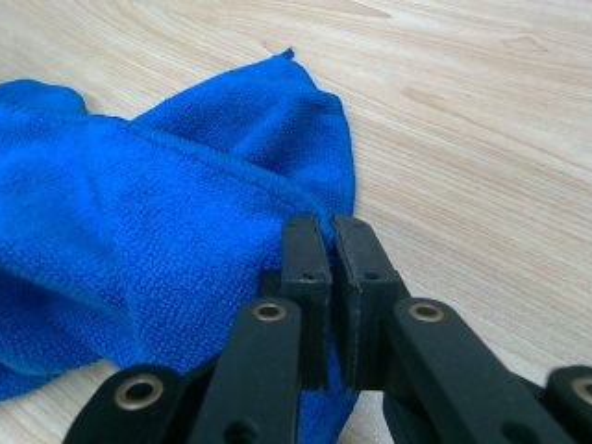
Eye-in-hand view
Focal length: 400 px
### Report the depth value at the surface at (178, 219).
127 mm.

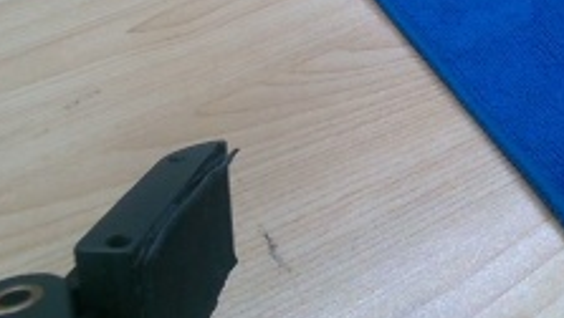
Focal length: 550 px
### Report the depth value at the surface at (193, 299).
85 mm.

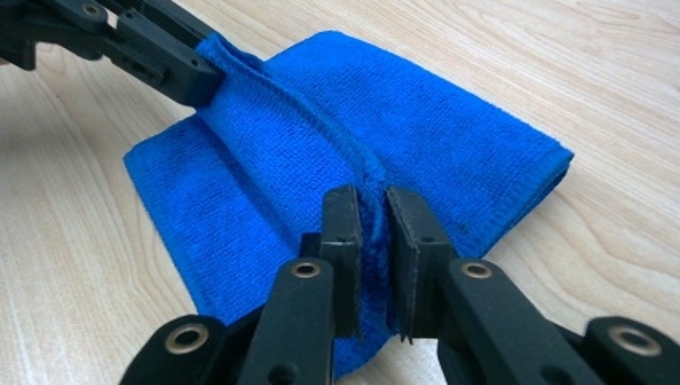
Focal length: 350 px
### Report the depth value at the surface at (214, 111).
141 mm.

